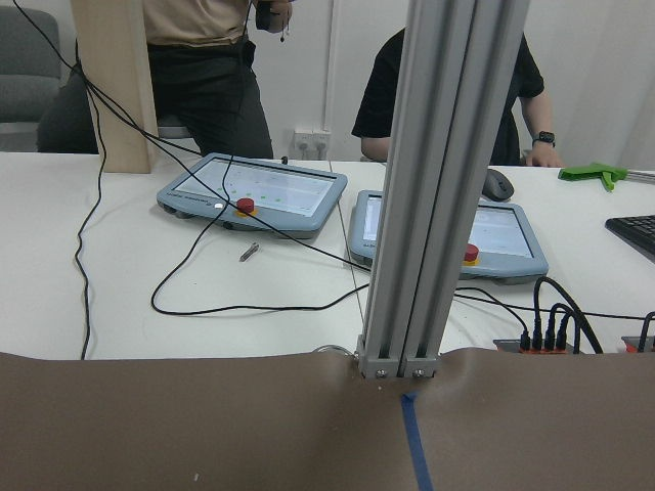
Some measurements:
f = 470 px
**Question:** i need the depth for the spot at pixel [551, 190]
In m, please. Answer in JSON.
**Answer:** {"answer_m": 1.025}

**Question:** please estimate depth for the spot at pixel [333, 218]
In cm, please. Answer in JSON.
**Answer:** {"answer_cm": 86.4}

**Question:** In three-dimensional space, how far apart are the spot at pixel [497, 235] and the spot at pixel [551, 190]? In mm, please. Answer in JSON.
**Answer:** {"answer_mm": 329}

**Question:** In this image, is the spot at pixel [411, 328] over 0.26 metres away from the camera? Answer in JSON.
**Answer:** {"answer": true}

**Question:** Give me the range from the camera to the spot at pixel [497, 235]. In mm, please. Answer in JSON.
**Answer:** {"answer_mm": 785}

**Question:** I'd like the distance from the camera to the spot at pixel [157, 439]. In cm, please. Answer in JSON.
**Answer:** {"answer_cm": 35.4}

